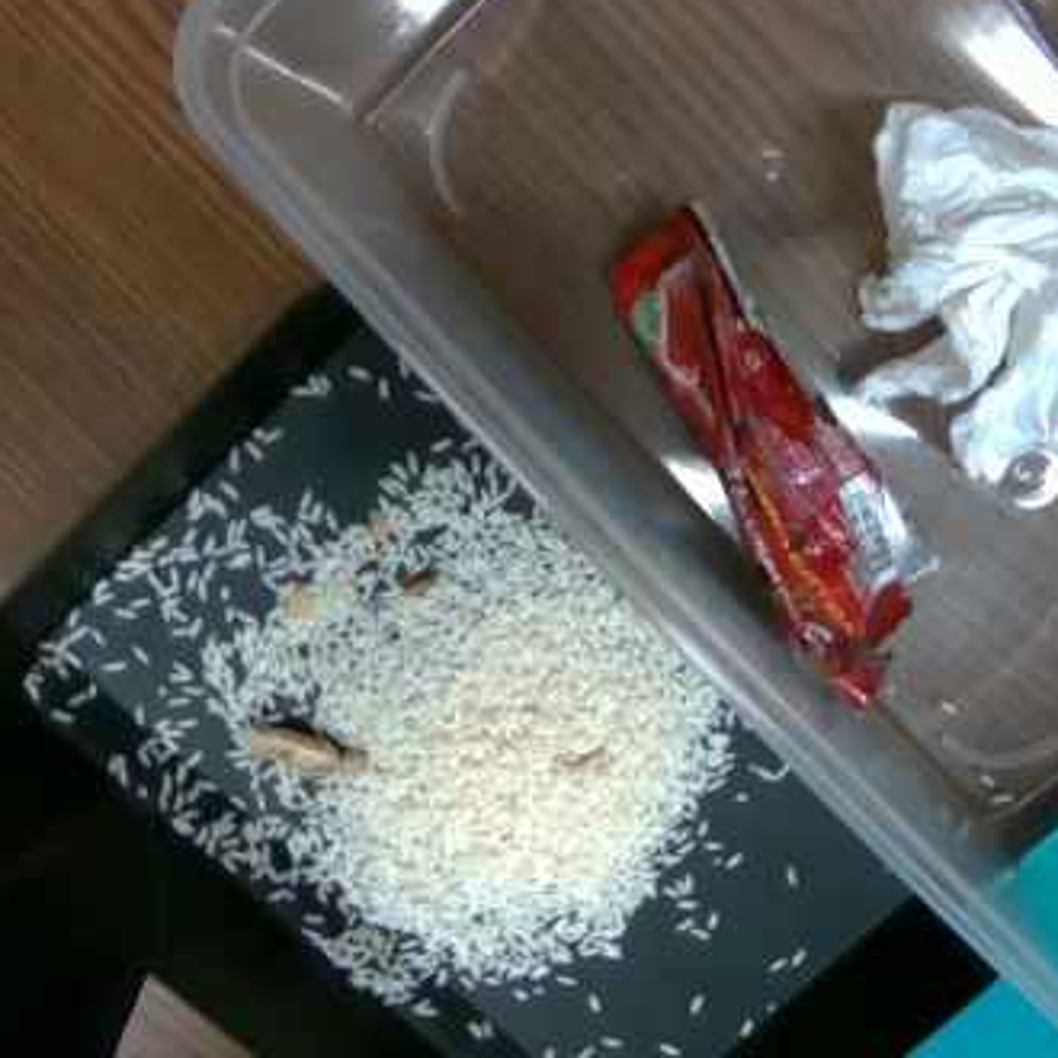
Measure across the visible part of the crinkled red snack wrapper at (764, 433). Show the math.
Actual span: about 13.1 cm
Endpoints: (647, 239), (885, 635)
Span in pixels = sqrt((885 - 647)^2 + (635 - 239)^2) = 462 px
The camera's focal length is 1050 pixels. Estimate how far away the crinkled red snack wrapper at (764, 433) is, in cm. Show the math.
Distance = focal length * actual span / span in pixels = 1050 * 13.1 / 462 = 29.8 cm
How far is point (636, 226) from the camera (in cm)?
29.7
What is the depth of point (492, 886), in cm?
33.0
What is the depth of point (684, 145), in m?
0.293
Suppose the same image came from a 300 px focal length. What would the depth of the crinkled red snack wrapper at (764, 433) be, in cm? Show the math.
Distance = focal length * actual span / span in pixels = 300 * 13.1 / 462 = 8.5 cm
